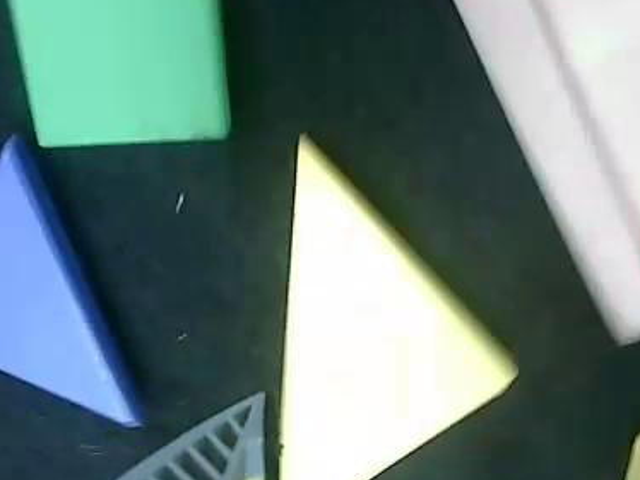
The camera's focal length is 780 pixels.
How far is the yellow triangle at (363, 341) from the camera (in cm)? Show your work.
Actual span ≈ 4.8 cm
Endpoints: (287, 337), (504, 350)
Apparent span = sqrt((504 - 287)^2 + (350 - 337)^2) = 217 px
Distance = focal length * actual span / apparent span = 780 * 4.8 / 217 = 17.3 cm
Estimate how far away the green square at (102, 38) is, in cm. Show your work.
Actual span ≈ 3.5 cm
Endpoints: (17, 45), (222, 30)
Apparent span = sqrt((222 - 17)^2 + (45 - 30)^2) = 206 px
Distance = focal length * actual span / apparent span = 780 * 3.5 / 206 = 13.3 cm
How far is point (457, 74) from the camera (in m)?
0.15
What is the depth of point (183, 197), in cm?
15.5
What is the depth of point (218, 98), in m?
0.14
